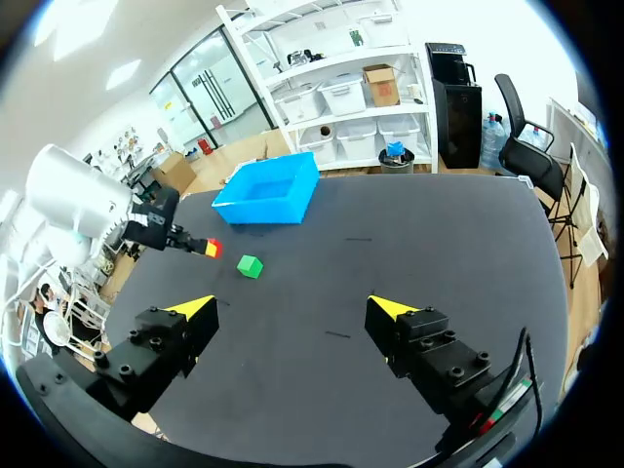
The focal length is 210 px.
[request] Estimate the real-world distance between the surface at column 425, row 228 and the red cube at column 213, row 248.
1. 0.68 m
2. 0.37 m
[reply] 2
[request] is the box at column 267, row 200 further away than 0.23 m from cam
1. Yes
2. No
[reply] 1
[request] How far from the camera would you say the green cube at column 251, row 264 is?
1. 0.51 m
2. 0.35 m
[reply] 2
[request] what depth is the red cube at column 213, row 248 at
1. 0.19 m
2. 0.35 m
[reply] 2
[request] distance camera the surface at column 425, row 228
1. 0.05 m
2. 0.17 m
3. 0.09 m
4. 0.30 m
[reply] 4
